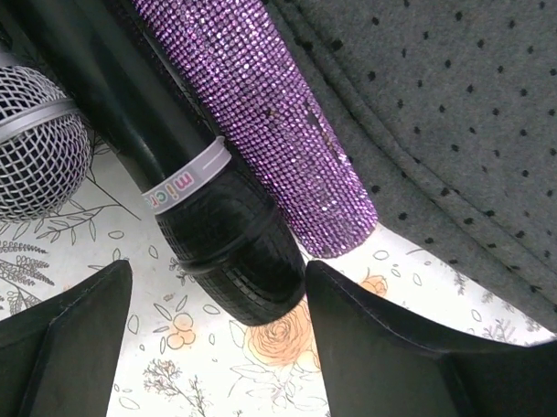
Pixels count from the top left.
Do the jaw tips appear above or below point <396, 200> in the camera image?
below
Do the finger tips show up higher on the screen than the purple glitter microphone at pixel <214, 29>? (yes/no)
no
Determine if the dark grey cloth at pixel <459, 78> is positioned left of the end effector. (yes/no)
no
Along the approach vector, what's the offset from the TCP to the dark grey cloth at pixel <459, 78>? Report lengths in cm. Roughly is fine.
9 cm
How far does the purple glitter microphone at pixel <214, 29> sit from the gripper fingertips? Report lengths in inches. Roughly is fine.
3 in
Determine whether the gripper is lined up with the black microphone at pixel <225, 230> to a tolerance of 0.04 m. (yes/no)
yes
